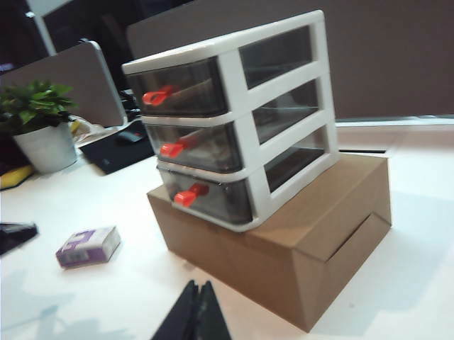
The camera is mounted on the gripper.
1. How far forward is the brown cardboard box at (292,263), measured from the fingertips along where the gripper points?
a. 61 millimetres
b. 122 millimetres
b
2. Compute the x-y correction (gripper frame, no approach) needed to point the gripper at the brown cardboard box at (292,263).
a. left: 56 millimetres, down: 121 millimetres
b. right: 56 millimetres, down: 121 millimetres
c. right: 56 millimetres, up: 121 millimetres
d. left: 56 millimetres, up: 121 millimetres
b
